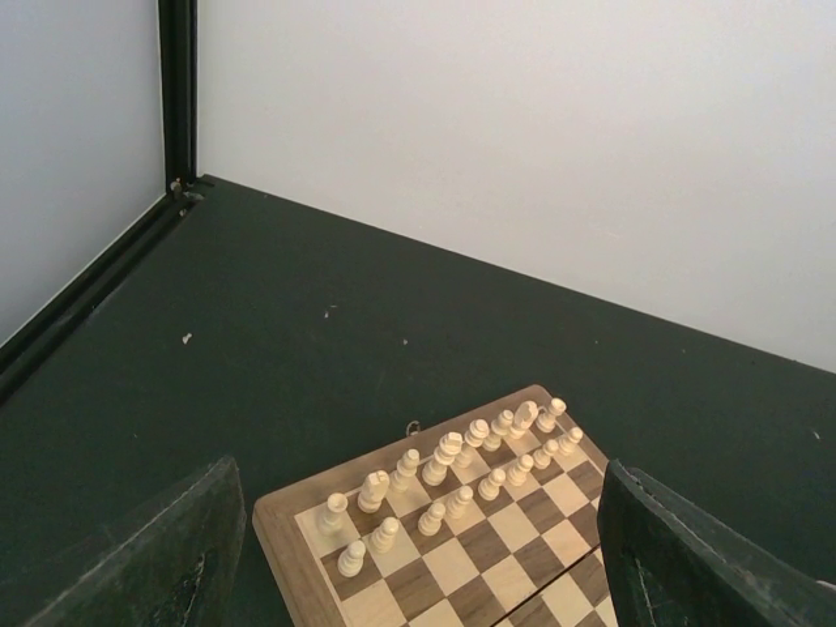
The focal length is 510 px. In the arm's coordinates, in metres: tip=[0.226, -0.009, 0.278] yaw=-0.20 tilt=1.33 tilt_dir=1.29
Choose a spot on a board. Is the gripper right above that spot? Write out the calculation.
Board: at (474, 574)
Going straight down, the gripper lands: below the picture
Offset right in the picture ≈ 0.111 m
Offset up in the picture ≈ 0.100 m
Picture right, in the arm's axes = (cos(yaw), sin(yaw)) = (cos(-0.20), sin(-0.20)) = (0.980, -0.199)
Picture up, in the arm's axes = (-sin(yaw), cos(yaw)) = (0.199, 0.980)
Move = offset right × picture right + offset up × picture up = 0.111 × (0.980, -0.199) + 0.100 × (0.199, 0.980) = (0.129, 0.076) m
Target = tip + move = (0.226, -0.009) + (0.129, 0.076) = (0.355, 0.067) m
Distance to move = √(0.129² + 0.076²) = 0.150 m
Lined up (within 0.02 m)? 0.150 ≥ 0.02, so no
